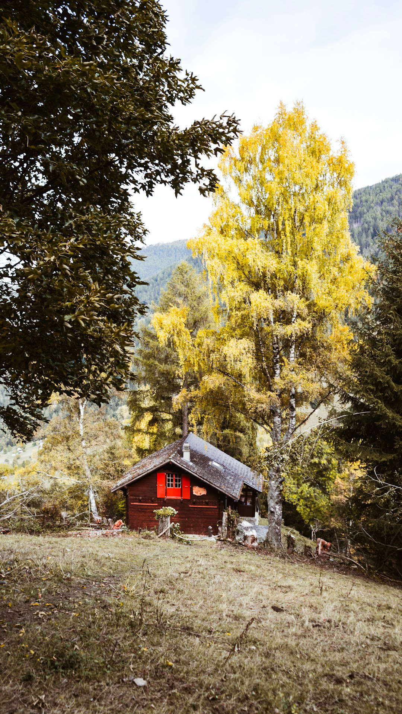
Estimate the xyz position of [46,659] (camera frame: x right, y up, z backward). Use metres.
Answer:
(-1.61, -3.16, -4.07)

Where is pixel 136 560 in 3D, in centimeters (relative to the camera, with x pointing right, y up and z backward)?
(-161, -504, -967)

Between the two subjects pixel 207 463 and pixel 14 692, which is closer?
pixel 14 692

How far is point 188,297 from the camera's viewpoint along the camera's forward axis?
27.8m

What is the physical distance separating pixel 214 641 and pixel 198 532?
17806 mm

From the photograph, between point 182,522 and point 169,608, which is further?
point 182,522

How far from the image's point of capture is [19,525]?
16859mm

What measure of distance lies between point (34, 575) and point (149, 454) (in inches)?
877

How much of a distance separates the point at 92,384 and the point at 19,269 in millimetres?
1968

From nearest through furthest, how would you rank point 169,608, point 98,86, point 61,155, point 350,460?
point 98,86 → point 61,155 → point 169,608 → point 350,460

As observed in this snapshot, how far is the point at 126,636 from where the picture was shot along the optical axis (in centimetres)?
486

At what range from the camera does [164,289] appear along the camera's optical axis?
2925cm

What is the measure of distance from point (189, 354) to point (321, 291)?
4.54m

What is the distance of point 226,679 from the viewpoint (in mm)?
4148

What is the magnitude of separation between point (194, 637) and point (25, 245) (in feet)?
17.2

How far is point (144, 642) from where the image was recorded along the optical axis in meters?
4.75

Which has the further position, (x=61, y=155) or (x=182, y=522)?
(x=182, y=522)

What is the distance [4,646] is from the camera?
4172mm

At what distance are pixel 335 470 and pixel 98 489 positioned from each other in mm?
18163

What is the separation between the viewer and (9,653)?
4055mm

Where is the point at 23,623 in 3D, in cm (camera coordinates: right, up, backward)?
(-221, -332, -488)

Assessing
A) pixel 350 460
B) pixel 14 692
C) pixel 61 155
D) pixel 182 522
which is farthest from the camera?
pixel 182 522

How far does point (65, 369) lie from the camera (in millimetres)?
4824
